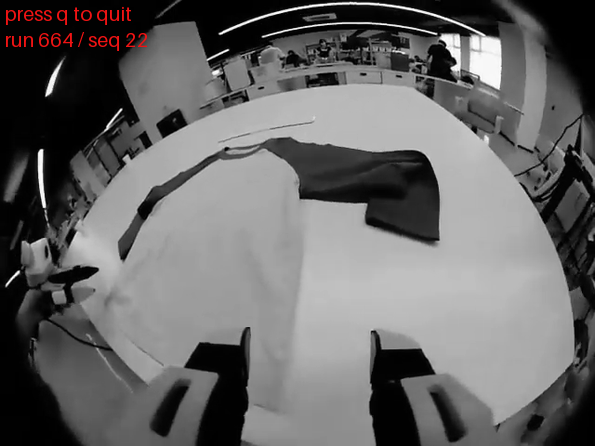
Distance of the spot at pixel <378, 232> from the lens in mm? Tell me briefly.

The camera is 199 mm from the spot at pixel <378, 232>.

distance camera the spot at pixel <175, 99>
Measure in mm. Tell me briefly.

Maybe 1681 mm.

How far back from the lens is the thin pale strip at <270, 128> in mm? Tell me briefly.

458 mm, roughly.

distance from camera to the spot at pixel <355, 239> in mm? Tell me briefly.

201 mm.

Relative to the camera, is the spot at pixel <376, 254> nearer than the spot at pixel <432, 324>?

no

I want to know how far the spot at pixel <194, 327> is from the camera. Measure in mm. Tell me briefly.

I'd estimate 167 mm.

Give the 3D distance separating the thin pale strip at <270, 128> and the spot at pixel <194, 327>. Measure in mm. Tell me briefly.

Somewhere around 485 mm.

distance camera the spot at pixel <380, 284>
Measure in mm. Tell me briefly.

166 mm from the camera.

